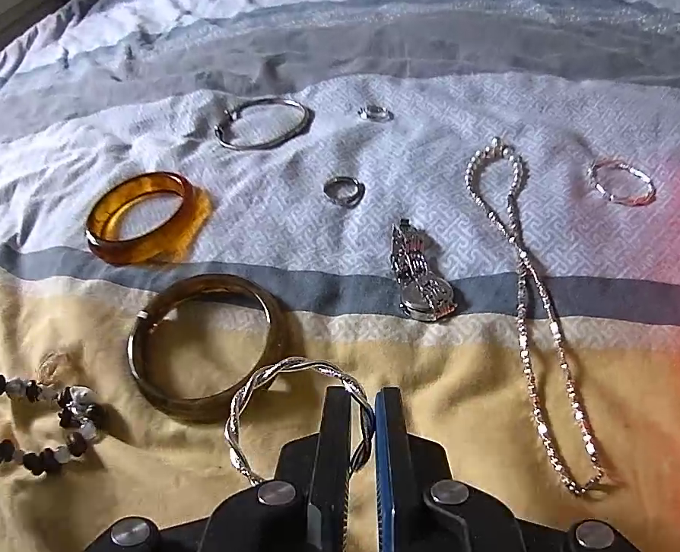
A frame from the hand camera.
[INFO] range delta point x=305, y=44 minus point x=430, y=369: 0.228 m
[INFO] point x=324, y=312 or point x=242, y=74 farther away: Point x=242, y=74
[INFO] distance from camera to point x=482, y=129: 0.268 m
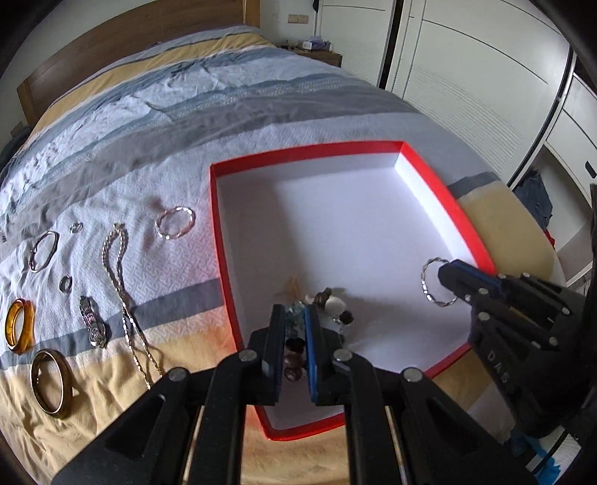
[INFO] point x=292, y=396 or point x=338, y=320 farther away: Point x=338, y=320
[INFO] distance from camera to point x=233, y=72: 0.491 m
